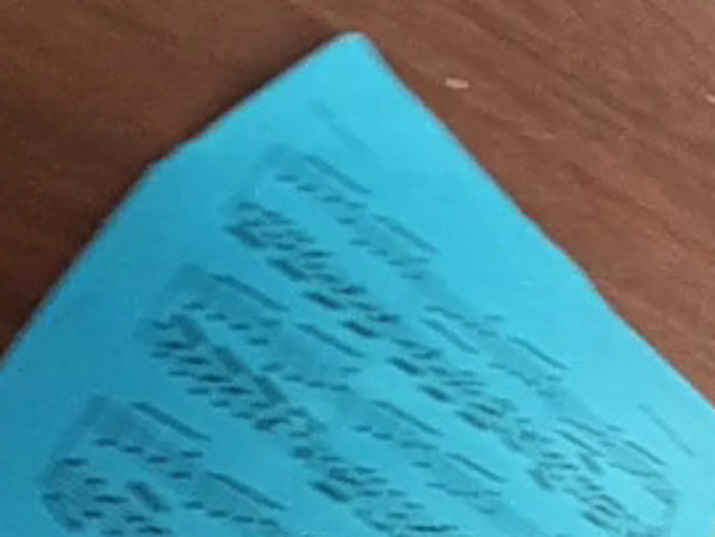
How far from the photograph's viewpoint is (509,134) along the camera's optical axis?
0.905 ft

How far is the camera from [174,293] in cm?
20.2

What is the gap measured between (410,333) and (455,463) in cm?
3.6

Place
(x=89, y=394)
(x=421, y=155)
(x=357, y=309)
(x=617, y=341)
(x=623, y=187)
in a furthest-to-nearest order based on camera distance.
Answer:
(x=623, y=187) > (x=617, y=341) > (x=421, y=155) > (x=357, y=309) > (x=89, y=394)

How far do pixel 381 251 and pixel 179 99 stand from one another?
0.07 m

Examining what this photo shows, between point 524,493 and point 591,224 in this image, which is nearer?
point 524,493

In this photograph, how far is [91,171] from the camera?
20.0 centimetres

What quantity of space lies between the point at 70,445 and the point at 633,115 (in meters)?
0.23

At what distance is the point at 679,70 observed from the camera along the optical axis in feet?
1.12

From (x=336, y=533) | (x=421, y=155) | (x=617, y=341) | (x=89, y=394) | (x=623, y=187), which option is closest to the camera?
(x=89, y=394)

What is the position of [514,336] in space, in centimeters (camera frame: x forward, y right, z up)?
(25.0, 4.4, -1.9)

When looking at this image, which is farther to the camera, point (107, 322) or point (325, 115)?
point (325, 115)

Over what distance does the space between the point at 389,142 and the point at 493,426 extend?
8.3cm

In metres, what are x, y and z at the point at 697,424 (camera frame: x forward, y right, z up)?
(0.282, 0.114, -0.051)

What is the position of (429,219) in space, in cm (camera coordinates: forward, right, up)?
(24.6, 2.0, 1.4)

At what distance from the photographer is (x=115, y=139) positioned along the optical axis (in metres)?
0.21

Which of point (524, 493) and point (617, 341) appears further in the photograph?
point (617, 341)

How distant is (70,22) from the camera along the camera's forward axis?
20.9cm

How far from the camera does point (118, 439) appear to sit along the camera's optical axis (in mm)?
184

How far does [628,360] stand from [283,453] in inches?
4.87

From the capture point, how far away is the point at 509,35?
11.48 inches

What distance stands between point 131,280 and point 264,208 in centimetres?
4.0

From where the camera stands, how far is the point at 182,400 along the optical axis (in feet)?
0.64
